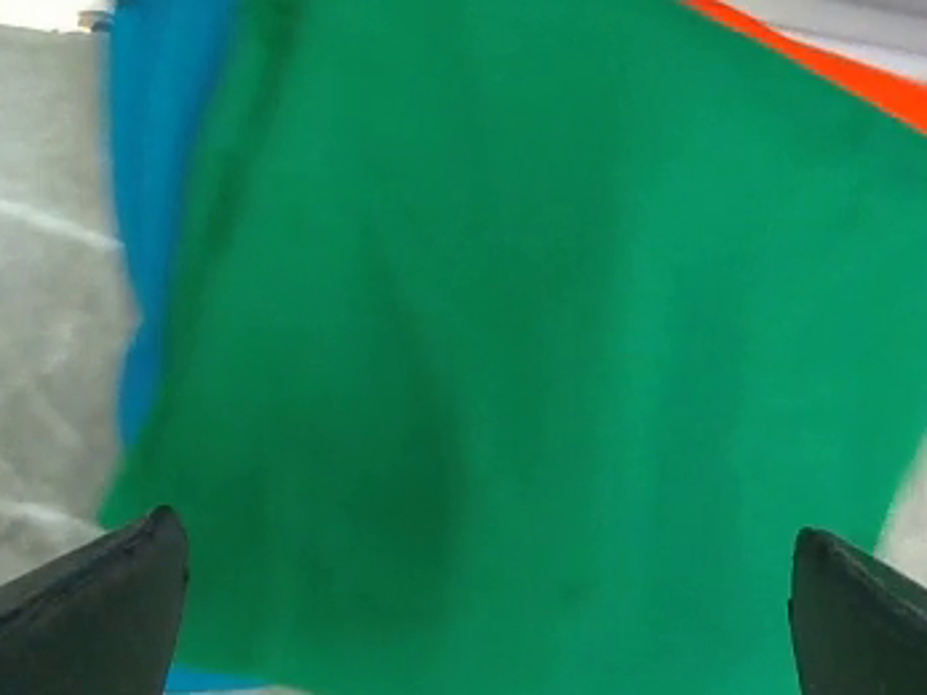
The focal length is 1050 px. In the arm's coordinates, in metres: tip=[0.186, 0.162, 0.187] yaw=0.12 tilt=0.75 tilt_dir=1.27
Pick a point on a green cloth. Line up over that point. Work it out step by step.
Green cloth: at (570, 303)
Spot straight below the gripper: (324, 390)
Error right in the image ≈ 0.066 m
Error up in the image ≈ 0.021 m
Image right, in the arm's axes = (cos(yaw), sin(yaw)) = (cos(0.12), sin(0.12)) = (0.993, 0.120)
Image up, in the arm's axes = (-sin(yaw), cos(yaw)) = (-0.120, 0.993)
Move = error right × image right + error up × image up = 0.066 × (0.993, 0.120) + 0.021 × (-0.120, 0.993) = (0.063, 0.029) m
Goal = tip + move = (0.186, 0.162) + (0.063, 0.029) = (0.249, 0.191) m
Length of the move = √(0.063² + 0.029²) = 0.069 m
Lined up to begin with (within 0.02 m)? 0.069 ≥ 0.02, so no
